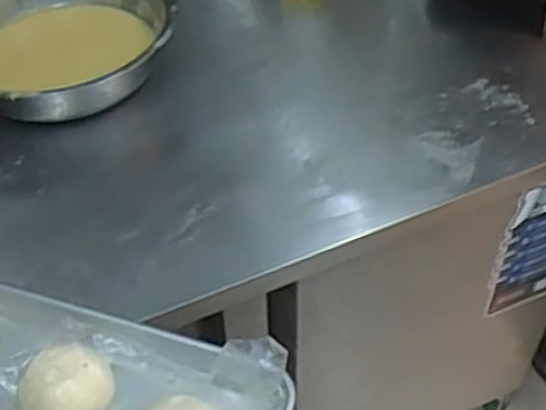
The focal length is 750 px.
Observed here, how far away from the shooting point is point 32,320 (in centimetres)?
71.1

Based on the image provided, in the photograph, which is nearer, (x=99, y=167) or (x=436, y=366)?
(x=99, y=167)

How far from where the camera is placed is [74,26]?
3.651 feet

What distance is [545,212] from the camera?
3.285ft

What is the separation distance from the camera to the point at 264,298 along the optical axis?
0.831 m

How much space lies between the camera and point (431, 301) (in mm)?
989

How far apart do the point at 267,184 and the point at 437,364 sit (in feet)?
1.405

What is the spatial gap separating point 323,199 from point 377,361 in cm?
30.5

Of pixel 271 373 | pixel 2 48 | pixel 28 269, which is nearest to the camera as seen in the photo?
pixel 271 373

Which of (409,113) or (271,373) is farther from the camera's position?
(409,113)

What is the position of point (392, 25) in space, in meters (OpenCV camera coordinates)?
(0.177, -0.267, 1.133)

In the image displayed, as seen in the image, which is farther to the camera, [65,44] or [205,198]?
[65,44]

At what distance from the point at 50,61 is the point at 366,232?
1.839ft

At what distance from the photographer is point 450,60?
1.040 m

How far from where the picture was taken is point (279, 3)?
1156 millimetres

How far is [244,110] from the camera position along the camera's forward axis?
990 millimetres

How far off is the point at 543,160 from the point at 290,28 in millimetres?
422

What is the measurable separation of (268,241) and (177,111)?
0.847ft

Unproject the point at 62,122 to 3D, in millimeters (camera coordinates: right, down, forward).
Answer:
(-271, -107, 958)

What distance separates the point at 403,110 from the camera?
3.161 feet

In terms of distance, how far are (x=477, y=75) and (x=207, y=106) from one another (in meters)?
0.354

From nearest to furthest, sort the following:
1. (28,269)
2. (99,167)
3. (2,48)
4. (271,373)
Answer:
(271,373), (28,269), (99,167), (2,48)

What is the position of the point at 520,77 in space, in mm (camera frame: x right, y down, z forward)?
(317, -164, 994)
